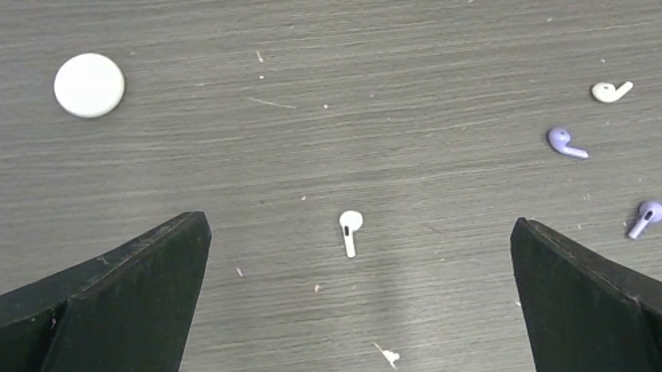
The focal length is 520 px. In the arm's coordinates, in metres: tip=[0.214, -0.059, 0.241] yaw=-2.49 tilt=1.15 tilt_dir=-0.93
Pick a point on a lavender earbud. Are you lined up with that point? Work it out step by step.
Lavender earbud: at (650, 214)
Where the gripper would land if lowered vertically: (354, 277)
Error right in the image ≈ 0.215 m
Error up in the image ≈ 0.045 m
Image right, in the arm's axes = (cos(yaw), sin(yaw)) = (cos(-2.49), sin(-2.49)) = (-0.795, -0.606)
Image up, in the arm's axes = (-sin(yaw), cos(yaw)) = (0.606, -0.795)
Move = error right × image right + error up × image up = 0.215 × (-0.795, -0.606) + 0.045 × (0.606, -0.795) = (-0.144, -0.166) m
New position = tip + move = (0.214, -0.059) + (-0.144, -0.166) = (0.070, -0.225) m
Distance to move = √((-0.144)² + (-0.166)²) = 0.220 m
Lined up (within 0.02 m)? 0.220 ≥ 0.02, so no
